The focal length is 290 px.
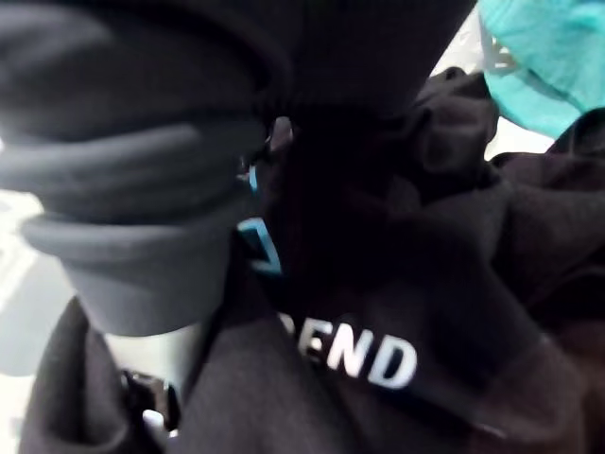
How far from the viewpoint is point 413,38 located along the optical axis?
7.6cm

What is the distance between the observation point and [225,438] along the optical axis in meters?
0.066

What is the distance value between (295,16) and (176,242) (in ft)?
0.157

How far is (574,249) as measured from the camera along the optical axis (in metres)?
0.104

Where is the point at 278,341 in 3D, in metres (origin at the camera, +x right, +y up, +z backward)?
(-0.004, -0.027, -0.074)

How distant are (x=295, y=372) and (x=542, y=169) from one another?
0.145m

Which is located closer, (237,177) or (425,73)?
(237,177)

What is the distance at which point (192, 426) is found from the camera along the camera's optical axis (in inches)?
2.73

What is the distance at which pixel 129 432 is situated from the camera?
0.075 metres

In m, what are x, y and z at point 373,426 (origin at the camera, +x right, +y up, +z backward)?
(0.025, -0.059, -0.090)

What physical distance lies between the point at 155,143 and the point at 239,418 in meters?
0.062

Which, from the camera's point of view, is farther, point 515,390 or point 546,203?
point 546,203

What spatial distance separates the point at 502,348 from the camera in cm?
8.2

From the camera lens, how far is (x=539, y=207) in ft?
0.381

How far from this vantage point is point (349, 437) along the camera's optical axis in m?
0.071

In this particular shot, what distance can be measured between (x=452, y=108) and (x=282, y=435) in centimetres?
16.1

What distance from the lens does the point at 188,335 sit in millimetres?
72

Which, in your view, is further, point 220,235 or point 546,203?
point 546,203

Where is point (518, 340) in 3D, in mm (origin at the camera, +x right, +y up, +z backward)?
(66, -30, -84)

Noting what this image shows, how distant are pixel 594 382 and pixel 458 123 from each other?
12.0 centimetres

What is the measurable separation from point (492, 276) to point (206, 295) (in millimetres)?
96
